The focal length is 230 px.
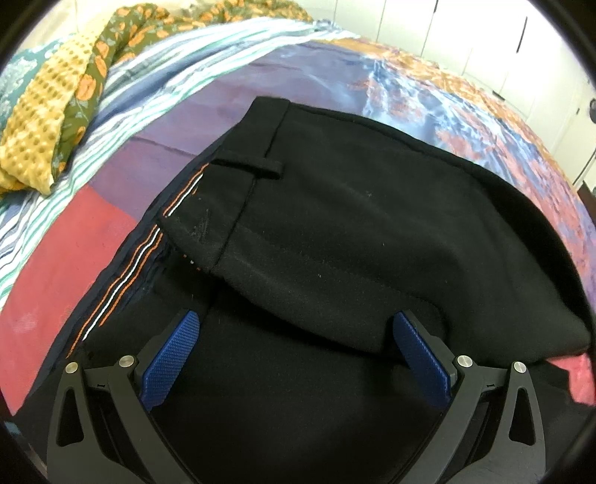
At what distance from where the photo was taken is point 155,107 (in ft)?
0.679

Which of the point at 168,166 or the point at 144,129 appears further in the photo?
the point at 144,129

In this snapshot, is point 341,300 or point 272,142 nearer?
point 341,300

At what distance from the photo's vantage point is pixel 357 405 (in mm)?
81

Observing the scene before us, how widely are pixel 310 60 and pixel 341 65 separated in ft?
0.196

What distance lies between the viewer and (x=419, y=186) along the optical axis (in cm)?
15.0

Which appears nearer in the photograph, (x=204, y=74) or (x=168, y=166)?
(x=168, y=166)

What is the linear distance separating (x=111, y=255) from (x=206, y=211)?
0.069 meters

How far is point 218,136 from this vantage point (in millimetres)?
174

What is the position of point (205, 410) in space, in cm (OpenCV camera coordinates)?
(-3.8, 6.8, 7.3)

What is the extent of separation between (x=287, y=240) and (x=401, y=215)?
0.073m

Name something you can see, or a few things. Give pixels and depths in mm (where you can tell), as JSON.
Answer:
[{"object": "black pants", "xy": [335, 231], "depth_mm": 115}, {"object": "bed", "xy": [93, 242]}]

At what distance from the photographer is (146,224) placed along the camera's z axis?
11.6cm

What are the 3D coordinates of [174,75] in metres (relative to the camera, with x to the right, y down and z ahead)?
(-0.196, -0.281, 0.258)

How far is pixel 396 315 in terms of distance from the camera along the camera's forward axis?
9.9 centimetres

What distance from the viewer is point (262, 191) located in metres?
0.123

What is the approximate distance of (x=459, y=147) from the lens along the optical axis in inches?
8.62

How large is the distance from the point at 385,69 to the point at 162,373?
0.604 m
